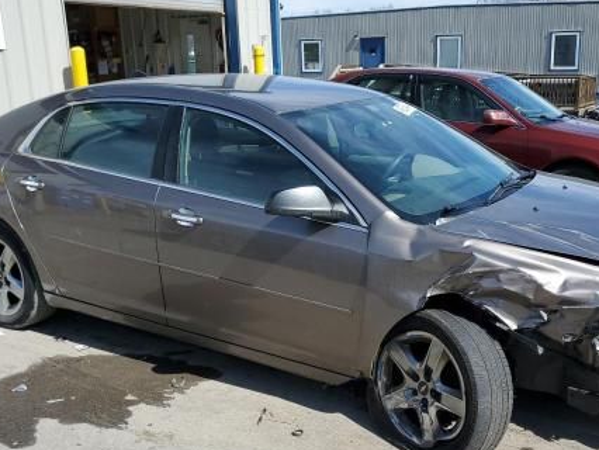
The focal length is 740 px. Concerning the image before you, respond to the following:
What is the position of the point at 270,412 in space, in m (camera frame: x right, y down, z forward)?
(-0.15, 0.96, 3.75)

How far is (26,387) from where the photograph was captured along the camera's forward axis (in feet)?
13.5

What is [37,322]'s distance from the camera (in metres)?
4.85

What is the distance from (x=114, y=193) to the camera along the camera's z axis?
4.09m

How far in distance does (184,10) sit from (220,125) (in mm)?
11156

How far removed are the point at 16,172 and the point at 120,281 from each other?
1.04m

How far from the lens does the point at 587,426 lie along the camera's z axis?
354 centimetres

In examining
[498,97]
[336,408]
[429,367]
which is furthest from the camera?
[498,97]

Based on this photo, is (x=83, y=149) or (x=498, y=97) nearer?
(x=83, y=149)

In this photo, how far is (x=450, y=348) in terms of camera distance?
3082mm

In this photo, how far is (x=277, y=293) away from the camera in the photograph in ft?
11.6

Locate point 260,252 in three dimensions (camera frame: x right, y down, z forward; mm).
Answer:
(-185, 132, 3563)

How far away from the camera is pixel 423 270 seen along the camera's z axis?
316 centimetres

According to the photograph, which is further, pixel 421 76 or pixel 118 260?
pixel 421 76

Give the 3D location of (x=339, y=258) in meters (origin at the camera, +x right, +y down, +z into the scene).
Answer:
(0.18, 0.15, 3.34)

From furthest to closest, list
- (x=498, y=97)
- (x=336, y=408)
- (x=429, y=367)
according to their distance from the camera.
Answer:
(x=498, y=97), (x=336, y=408), (x=429, y=367)

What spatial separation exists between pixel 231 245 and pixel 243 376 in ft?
3.01

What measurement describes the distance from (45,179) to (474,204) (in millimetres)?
2491

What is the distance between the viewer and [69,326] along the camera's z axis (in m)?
4.98

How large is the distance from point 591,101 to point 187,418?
65.1ft

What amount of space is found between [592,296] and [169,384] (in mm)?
2310

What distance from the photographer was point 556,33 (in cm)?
2481
